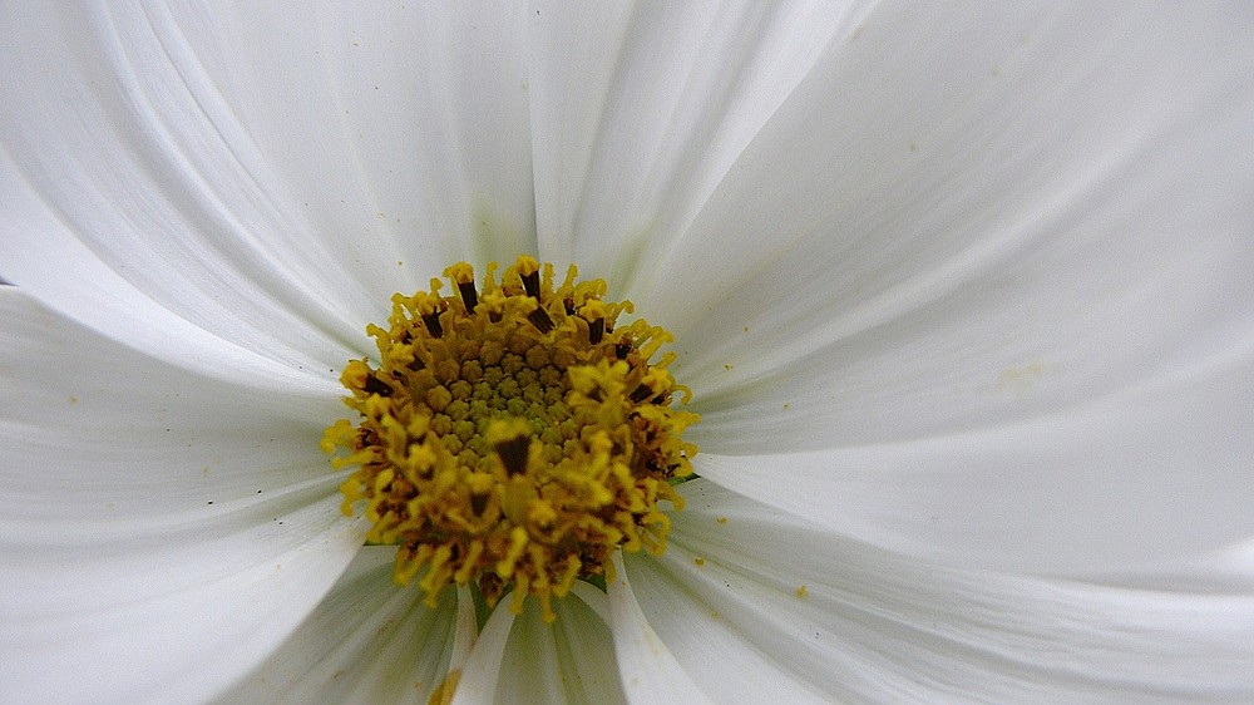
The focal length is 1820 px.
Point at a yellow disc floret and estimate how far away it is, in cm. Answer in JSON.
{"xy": [513, 434], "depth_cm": 7.1}
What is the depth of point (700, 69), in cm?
7.5
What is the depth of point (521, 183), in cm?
7.9
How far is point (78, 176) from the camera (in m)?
0.071
